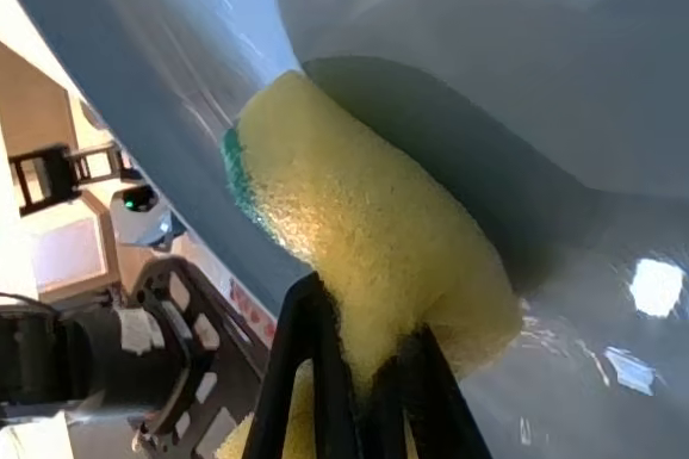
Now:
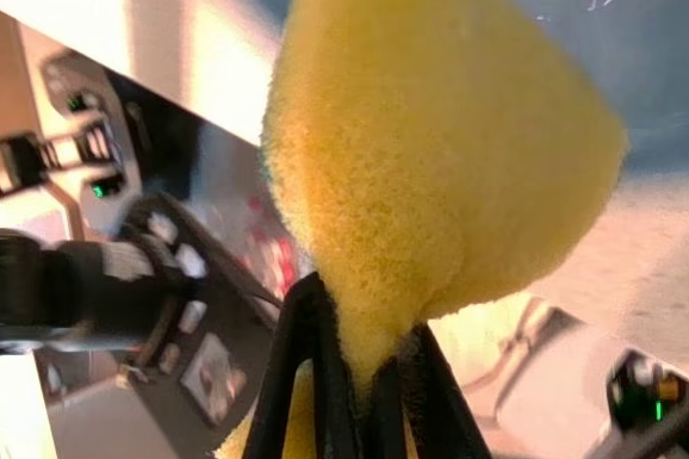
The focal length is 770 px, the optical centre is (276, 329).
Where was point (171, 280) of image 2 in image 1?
[184, 353]
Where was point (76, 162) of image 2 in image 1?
[108, 175]
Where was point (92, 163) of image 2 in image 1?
[124, 177]
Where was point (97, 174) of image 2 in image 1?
[128, 187]
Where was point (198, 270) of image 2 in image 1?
[212, 341]
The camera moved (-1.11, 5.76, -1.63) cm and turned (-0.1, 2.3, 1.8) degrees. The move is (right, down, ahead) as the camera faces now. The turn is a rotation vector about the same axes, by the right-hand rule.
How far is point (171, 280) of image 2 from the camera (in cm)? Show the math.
Same point in image 1: (184, 353)
Lens distortion: small
With the camera's turn undone = (184, 353) rotated by (0.1, -2.3, -1.8) degrees = (153, 355)
Parallax in y = 355 - 280 = 75 px
Pixels from centre = 355 - 329 = 26 px
Depth = (focal length · move down - pixels from centre · move ahead) / parallax = (770 · 5.76 - 26 · (-1.63)) / 75 = (4435.2 - (-42.38)) / 75 = 4477.58 / 75 = 59.7 cm
